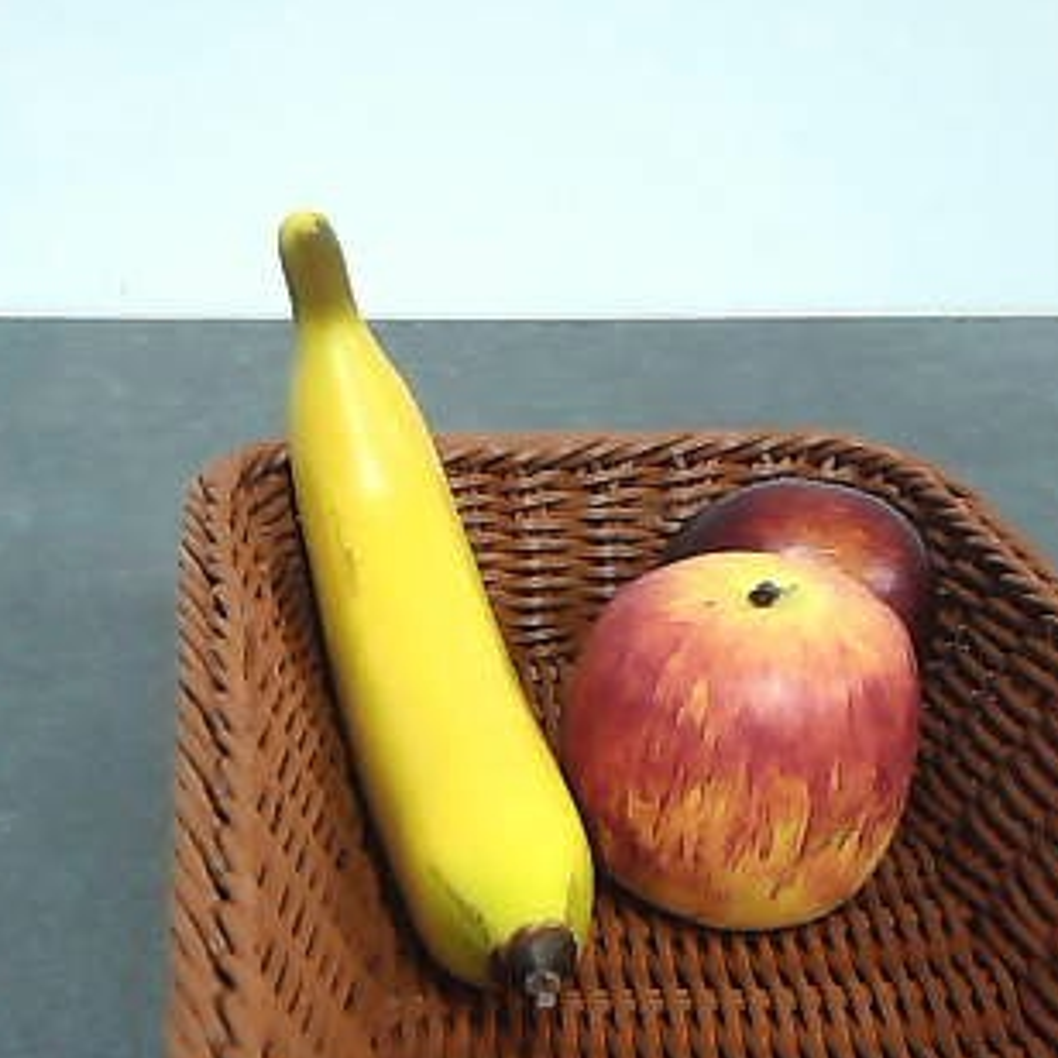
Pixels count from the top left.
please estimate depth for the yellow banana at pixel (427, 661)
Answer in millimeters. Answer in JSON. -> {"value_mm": 328}
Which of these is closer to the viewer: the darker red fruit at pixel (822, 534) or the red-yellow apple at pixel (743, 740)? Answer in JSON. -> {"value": "red-yellow apple"}
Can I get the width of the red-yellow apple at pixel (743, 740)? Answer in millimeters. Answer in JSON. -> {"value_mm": 68}
